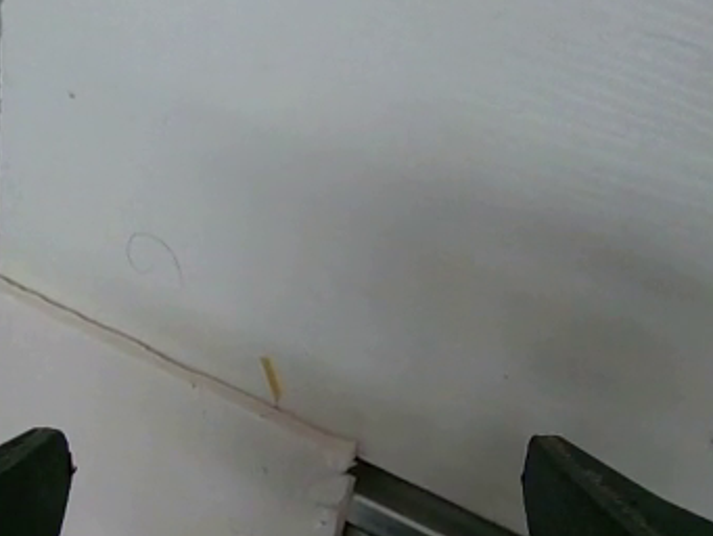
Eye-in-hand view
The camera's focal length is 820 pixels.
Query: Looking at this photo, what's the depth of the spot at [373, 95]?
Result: Approx. 191 millimeters
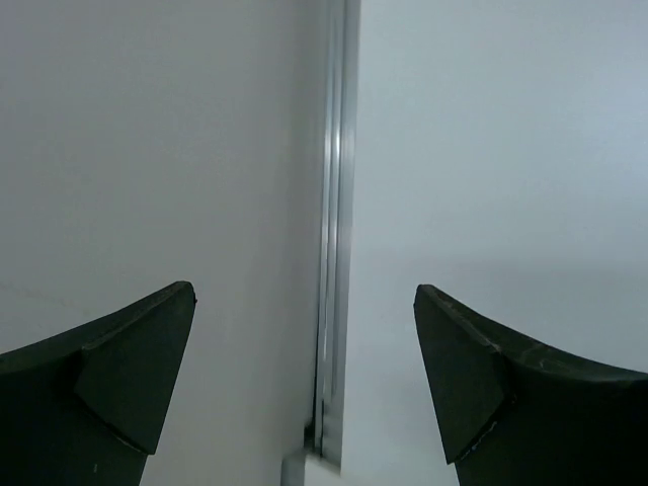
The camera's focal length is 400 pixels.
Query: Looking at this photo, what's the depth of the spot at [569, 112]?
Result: Approx. 312 millimeters
